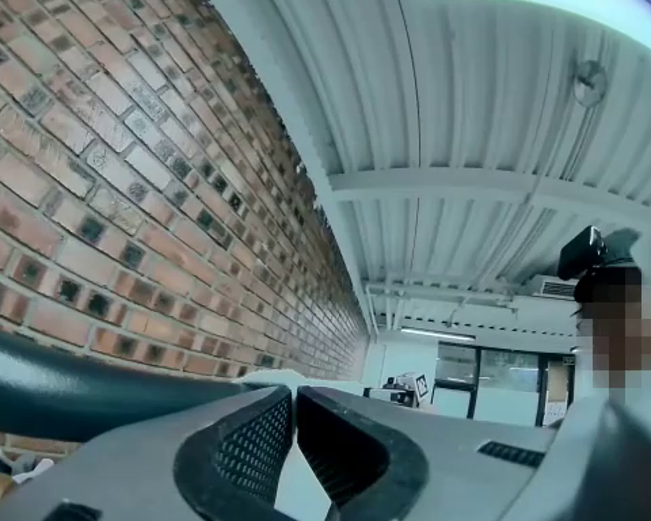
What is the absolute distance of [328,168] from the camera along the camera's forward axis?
1.558 m

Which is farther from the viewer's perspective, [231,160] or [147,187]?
[231,160]

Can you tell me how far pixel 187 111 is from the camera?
40.2cm

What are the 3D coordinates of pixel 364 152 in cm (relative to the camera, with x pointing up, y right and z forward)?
(75.1, 28.2, 138.7)

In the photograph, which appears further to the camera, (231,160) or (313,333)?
(313,333)

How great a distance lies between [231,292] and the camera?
22.76 inches

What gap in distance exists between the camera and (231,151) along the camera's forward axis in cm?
55.9

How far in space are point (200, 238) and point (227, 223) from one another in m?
0.108

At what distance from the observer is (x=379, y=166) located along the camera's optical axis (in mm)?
1443

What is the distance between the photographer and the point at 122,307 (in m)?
0.280

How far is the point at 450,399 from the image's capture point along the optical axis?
10.507ft

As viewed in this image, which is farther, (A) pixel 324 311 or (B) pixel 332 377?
(B) pixel 332 377

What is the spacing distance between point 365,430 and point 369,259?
2506 mm

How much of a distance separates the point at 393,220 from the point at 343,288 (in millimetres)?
764

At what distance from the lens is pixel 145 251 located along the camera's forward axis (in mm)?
334

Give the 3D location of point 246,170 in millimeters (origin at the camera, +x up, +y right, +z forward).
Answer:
(306, -252, 628)

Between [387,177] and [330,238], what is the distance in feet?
1.931

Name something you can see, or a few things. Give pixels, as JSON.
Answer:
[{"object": "rail", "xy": [22, 377]}]
